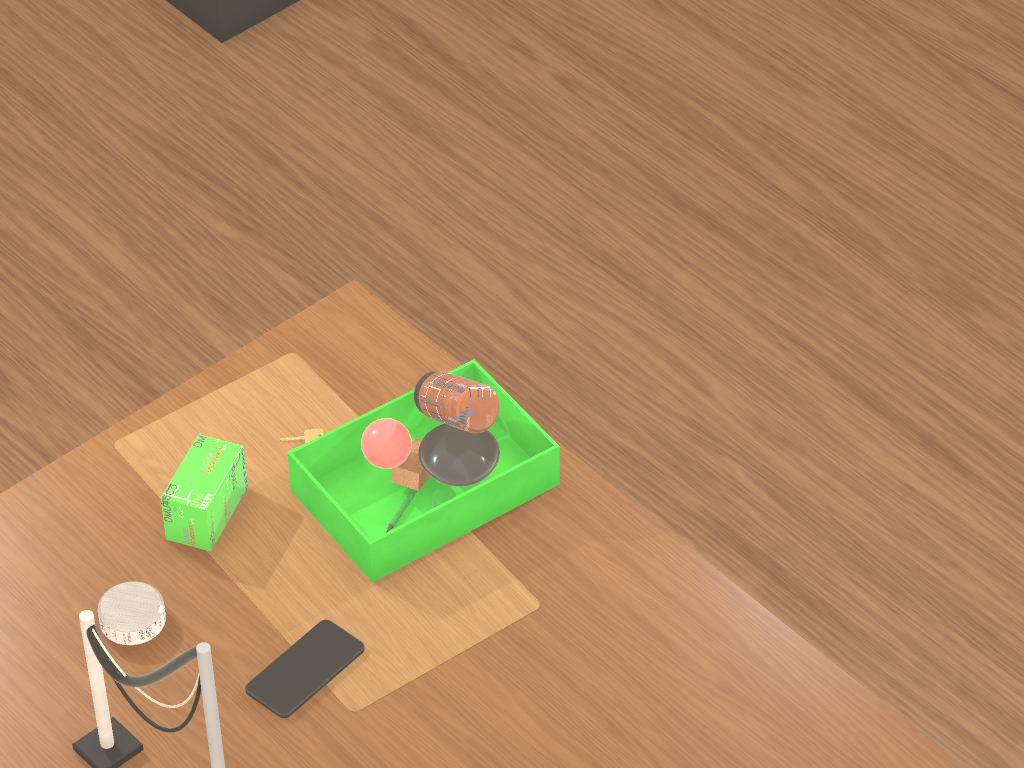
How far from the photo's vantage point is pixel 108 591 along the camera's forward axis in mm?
4102

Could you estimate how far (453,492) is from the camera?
4.223 meters

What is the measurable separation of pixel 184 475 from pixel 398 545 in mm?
299

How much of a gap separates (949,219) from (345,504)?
173.2 cm

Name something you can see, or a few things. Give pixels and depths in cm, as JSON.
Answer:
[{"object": "jar", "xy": [457, 401], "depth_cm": 417.1}, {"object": "pen", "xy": [401, 510], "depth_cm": 422.7}]

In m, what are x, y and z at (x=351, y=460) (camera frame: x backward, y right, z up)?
(-4.299, -0.217, -0.103)

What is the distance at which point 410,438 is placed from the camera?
4.217 meters

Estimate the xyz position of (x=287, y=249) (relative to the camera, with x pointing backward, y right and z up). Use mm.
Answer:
(-5557, -392, 235)

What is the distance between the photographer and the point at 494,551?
13.745 ft

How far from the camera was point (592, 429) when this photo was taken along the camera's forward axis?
17.208 ft

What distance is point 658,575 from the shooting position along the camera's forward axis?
163.66 inches

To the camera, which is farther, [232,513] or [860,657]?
[860,657]

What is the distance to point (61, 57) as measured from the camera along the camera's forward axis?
19.460 ft

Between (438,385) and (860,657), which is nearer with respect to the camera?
(438,385)

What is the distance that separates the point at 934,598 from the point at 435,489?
106.6 centimetres

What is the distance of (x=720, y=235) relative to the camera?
5.570 m

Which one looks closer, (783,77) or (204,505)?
(204,505)

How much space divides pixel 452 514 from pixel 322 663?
27.4 centimetres
